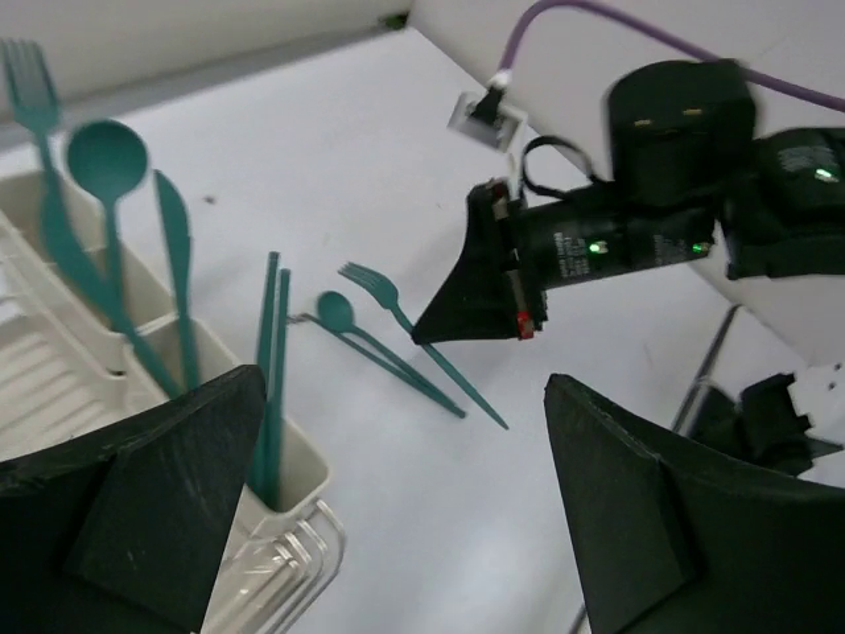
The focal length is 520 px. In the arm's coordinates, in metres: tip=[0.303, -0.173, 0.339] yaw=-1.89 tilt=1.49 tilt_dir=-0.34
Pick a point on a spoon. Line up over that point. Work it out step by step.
Spoon: at (107, 157)
Where the gripper would land: (313, 510)
Gap right in the image ≈ -0.145 m
Gap up in the image ≈ 0.165 m
Image right, in the arm's axes = (cos(yaw), sin(yaw)) = (cos(-1.89), sin(-1.89)) = (-0.314, -0.949)
Image up, in the arm's axes = (-sin(yaw), cos(yaw)) = (0.949, -0.314)
Move = gap right · image right + gap up · image up = -0.145 · (-0.314, -0.949) + 0.165 · (0.949, -0.314) = (0.202, 0.086) m
Goal = tip + move = (0.303, -0.173) + (0.202, 0.086) = (0.505, -0.087) m
Distance to move = √(0.202² + 0.086²) = 0.220 m
Lined up before moving (within 0.02 m)? 0.220 ≥ 0.02, so no
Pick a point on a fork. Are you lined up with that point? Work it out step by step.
Fork: at (388, 297)
Where the gripper would land: (313, 510)
Gap right in the image ≈ 0.042 m
Gap up in the image ≈ 0.171 m
Image right, in the arm's axes = (cos(yaw), sin(yaw)) = (cos(-1.89), sin(-1.89)) = (-0.314, -0.949)
Image up, in the arm's axes = (-sin(yaw), cos(yaw)) = (0.949, -0.314)
Move = gap right · image right + gap up · image up = 0.042 · (-0.314, -0.949) + 0.171 · (0.949, -0.314) = (0.149, -0.094) m
Goal = tip + move = (0.303, -0.173) + (0.149, -0.094) = (0.452, -0.267) m
Distance to move = √(0.149² + (-0.094)²) = 0.176 m
Lined up (within 0.02 m)? 0.176 ≥ 0.02, so no
